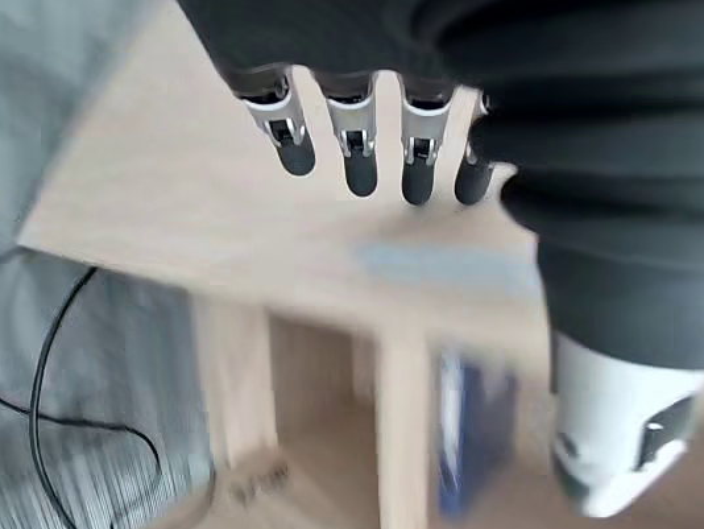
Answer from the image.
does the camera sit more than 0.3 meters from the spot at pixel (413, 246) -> no
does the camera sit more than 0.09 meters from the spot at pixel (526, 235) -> yes
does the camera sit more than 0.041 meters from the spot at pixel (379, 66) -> yes
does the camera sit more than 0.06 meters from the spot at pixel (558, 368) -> yes
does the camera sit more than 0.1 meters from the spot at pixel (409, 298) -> yes
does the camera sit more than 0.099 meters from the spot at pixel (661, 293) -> no
